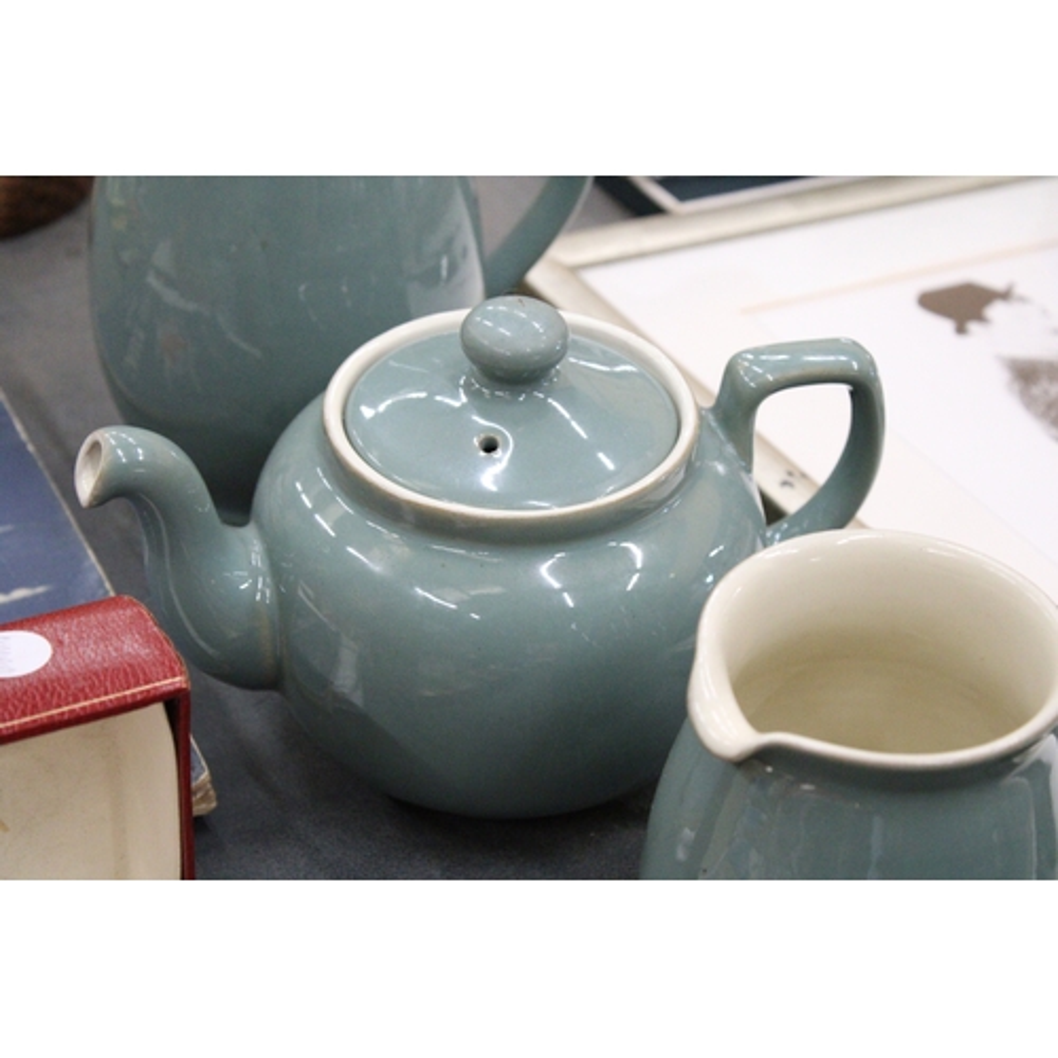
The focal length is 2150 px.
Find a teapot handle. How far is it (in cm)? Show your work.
Position in the image: (790, 375)
Edge pixels: (775, 345), (851, 519)
Size in pixels = sqrt((851 - 775)^2 + (519 - 345)^2) = 190 px
Physical size ≈ 5.8 cm
Depth = focal length * physical size / size in pixels = 2150 * 5.8 / 190 = 65.6 cm
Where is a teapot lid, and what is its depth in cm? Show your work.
Position in the image: (511, 411)
Edge pixels: (324, 407), (697, 415)
Size in pixels = sqrt((697 - 324)^2 + (415 - 407)^2) = 373 px
Physical size ≈ 10.9 cm
Depth = focal length * physical size / size in pixels = 2150 * 10.9 / 373 = 62.8 cm
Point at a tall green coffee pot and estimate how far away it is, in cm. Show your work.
Position in the image: (280, 290)
Edge pixels: (98, 350), (585, 189)
Size in pixels = sqrt((585 - 98)^2 + (350 - 189)^2) = 513 px
Physical size ≈ 16.9 cm
Depth = focal length * physical size / size in pixels = 2150 * 16.9 / 513 = 70.8 cm
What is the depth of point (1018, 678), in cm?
57.2
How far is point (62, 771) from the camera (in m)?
0.626
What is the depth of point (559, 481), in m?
0.613
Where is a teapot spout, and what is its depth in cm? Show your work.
Position in the image: (189, 555)
Edge pixels: (108, 428), (271, 686)
Size in pixels = sqrt((271 - 108)^2 + (686 - 428)^2) = 305 px
Physical size ≈ 9.0 cm
Depth = focal length * physical size / size in pixels = 2150 * 9.0 / 305 = 63.4 cm
